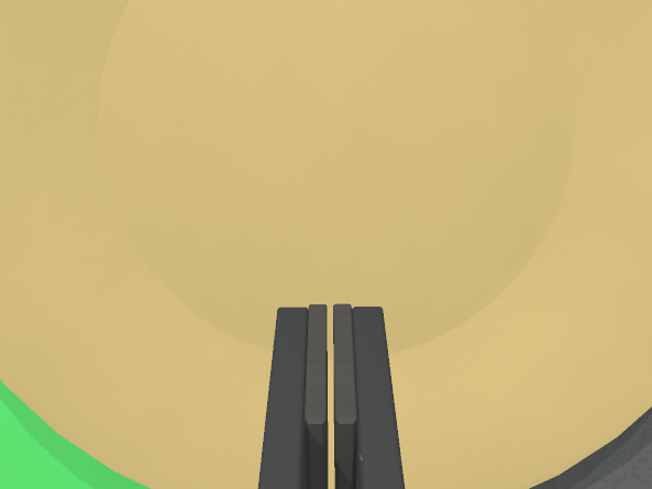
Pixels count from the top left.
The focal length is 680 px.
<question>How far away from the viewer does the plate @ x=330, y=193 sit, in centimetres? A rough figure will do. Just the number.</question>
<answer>22</answer>
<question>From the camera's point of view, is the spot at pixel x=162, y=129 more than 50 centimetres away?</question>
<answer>No.</answer>
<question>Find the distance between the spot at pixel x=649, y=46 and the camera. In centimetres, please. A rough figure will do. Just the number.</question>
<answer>20</answer>
